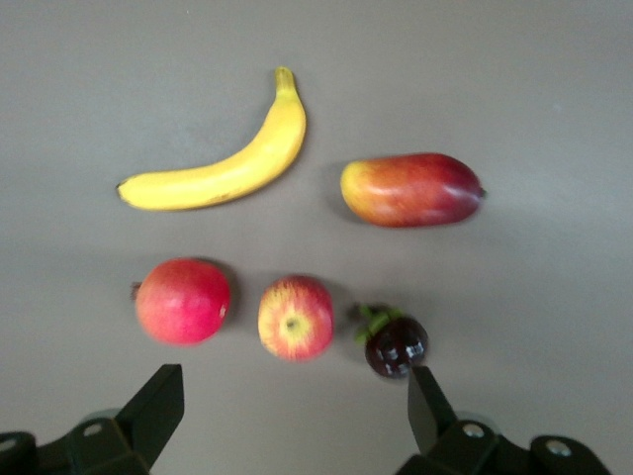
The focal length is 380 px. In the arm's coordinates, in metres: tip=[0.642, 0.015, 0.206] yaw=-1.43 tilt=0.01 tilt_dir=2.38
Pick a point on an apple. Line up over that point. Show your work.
Apple: at (295, 321)
Spot straight below the gripper: (309, 298)
Gap right in the image ≈ -0.012 m
Gap up in the image ≈ -0.019 m
Image right, in the arm's axes = (cos(yaw), sin(yaw)) = (cos(-1.43), sin(-1.43)) = (0.140, -0.990)
Image up, in the arm's axes = (-sin(yaw), cos(yaw)) = (0.990, 0.140)
Move = gap right × image right + gap up × image up = -0.012 × (0.140, -0.990) + (-0.019) × (0.990, 0.140) = (-0.020, 0.009) m
Target = tip + move = (0.642, 0.015) + (-0.020, 0.009) = (0.622, 0.024) m
Distance to move = √((-0.020)² + 0.009²) = 0.022 m
Already lined up (within 0.02 m)? 0.022 ≥ 0.02, so no
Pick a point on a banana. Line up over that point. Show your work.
Banana: at (188, 188)
Spot straight below the gripper: (309, 298)
Gap right in the image ≈ -0.104 m
Gap up in the image ≈ 0.094 m
Image right, in the arm's axes = (cos(yaw), sin(yaw)) = (cos(-1.43), sin(-1.43)) = (0.140, -0.990)
Image up, in the arm's axes = (-sin(yaw), cos(yaw)) = (0.990, 0.140)
Move = gap right × image right + gap up × image up = -0.104 × (0.140, -0.990) + 0.094 × (0.990, 0.140) = (0.079, 0.116) m
Target = tip + move = (0.642, 0.015) + (0.079, 0.116) = (0.721, 0.131) m
Distance to move = √(0.079² + 0.116²) = 0.140 m
Already lined up (within 0.02 m)? 0.140 ≥ 0.02, so no
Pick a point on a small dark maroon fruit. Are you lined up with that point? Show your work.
Small dark maroon fruit: at (394, 336)
Spot straight below the gripper: (309, 298)
Gap right in the image ≈ 0.074 m
Gap up in the image ≈ -0.041 m
Image right, in the arm's axes = (cos(yaw), sin(yaw)) = (cos(-1.43), sin(-1.43)) = (0.140, -0.990)
Image up, in the arm's axes = (-sin(yaw), cos(yaw)) = (0.990, 0.140)
Move = gap right × image right + gap up × image up = 0.074 × (0.140, -0.990) + (-0.041) × (0.990, 0.140) = (-0.030, -0.079) m
Target = tip + move = (0.642, 0.015) + (-0.030, -0.079) = (0.612, -0.064) m
Distance to move = √((-0.030)² + (-0.079)²) = 0.085 m
Lined up (within 0.02 m)? 0.085 ≥ 0.02, so no
